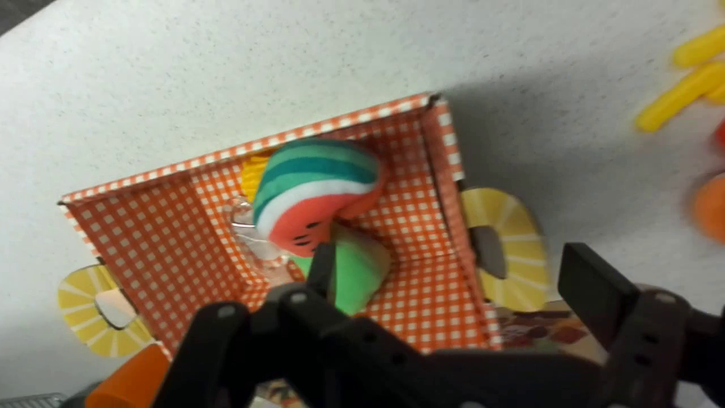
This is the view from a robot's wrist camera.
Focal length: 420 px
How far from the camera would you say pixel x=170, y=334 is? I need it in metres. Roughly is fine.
Estimated at 0.35 metres.
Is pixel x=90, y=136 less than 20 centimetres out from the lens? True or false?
false
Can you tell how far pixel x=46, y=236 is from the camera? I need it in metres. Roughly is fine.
Roughly 0.46 metres from the viewpoint.
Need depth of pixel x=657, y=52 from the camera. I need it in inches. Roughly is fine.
It's 10 inches away.
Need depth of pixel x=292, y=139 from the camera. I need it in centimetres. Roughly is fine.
Estimated at 22 centimetres.
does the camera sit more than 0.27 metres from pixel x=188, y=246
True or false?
true
